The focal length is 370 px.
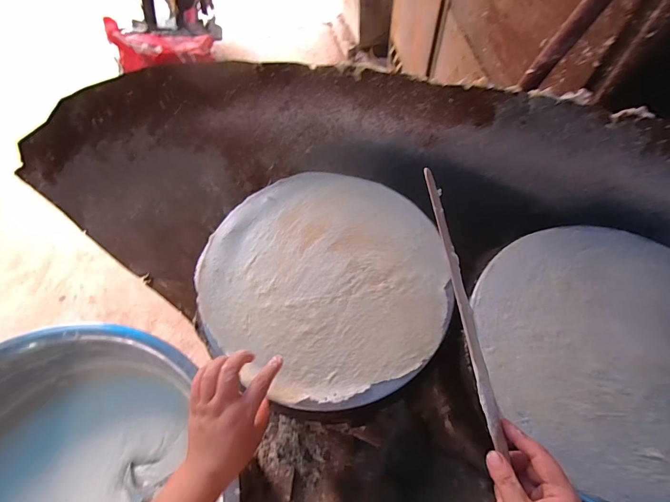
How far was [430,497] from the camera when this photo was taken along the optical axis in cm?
106.0

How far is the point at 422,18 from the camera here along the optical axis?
56.51 inches

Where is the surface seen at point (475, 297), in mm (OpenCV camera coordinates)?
(203, 67, 528)

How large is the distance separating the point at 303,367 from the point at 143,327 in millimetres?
1261

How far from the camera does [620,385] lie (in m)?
0.452

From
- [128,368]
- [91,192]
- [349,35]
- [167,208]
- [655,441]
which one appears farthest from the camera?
[349,35]

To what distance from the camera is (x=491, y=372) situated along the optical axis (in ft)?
1.554

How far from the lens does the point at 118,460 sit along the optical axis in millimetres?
631

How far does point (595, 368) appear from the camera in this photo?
462 millimetres

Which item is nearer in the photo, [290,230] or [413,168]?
[290,230]

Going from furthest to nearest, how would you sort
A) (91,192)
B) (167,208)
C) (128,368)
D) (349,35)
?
(349,35) → (167,208) → (91,192) → (128,368)

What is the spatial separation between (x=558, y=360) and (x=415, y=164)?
46.2 cm

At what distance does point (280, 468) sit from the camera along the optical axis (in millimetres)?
1161

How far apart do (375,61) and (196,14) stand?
1035mm

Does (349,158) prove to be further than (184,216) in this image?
No

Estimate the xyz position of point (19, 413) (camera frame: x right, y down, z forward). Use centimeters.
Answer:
(-58.9, 30.3, 68.1)

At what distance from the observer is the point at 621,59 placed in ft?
1.994

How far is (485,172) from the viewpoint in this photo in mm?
711

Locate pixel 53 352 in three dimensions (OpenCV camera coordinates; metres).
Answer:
(-0.489, 0.175, 0.633)

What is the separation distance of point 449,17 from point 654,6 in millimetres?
804

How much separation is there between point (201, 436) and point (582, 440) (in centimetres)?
43.6

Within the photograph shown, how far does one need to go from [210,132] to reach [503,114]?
55.8 cm
